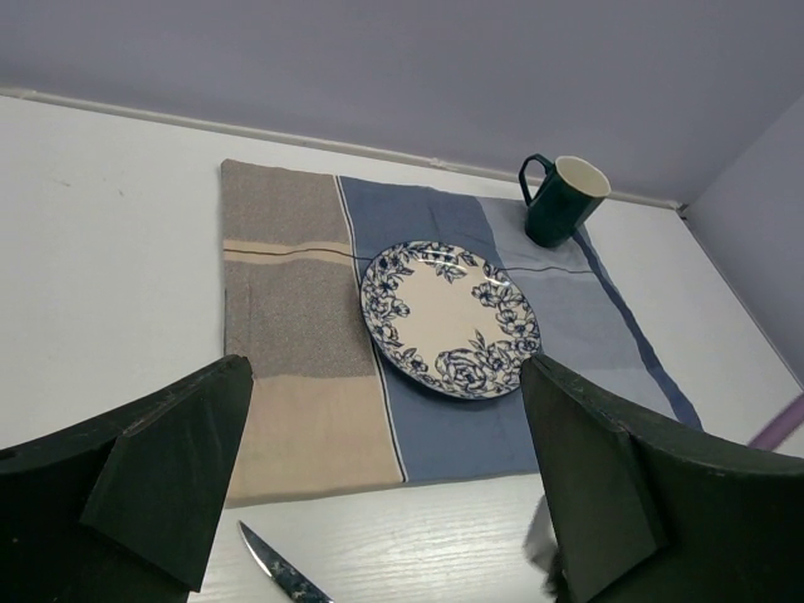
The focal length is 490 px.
How distant is the knife near (289, 578) from the gripper fingertips, in m? A rough figure will do. Format: JSON
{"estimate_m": 0.29}
Is the plate near (447, 317) right of the gripper or left of it? Format: JSON
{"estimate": "right"}
From this vantage point, how far off is the plate near (447, 317), in m? A rough figure will do. Format: JSON
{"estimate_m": 0.56}
